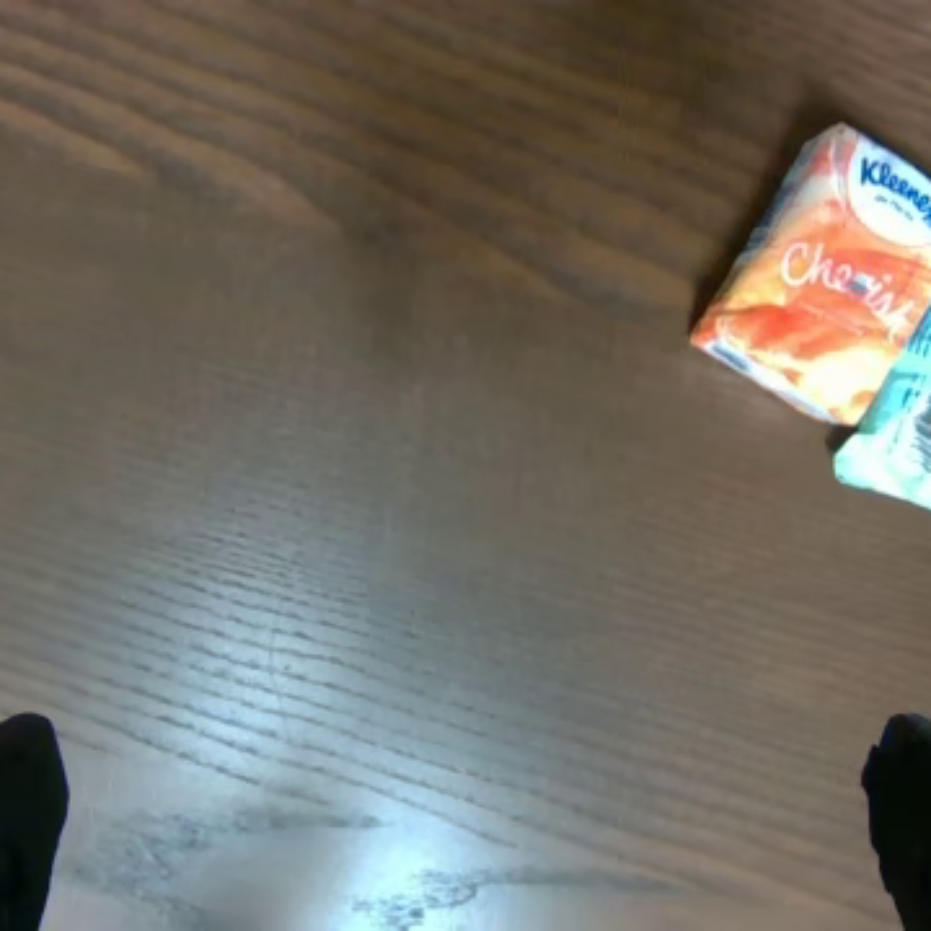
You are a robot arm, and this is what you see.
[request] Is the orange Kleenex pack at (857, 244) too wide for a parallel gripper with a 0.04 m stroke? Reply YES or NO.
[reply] YES
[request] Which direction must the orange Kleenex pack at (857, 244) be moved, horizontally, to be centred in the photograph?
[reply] left
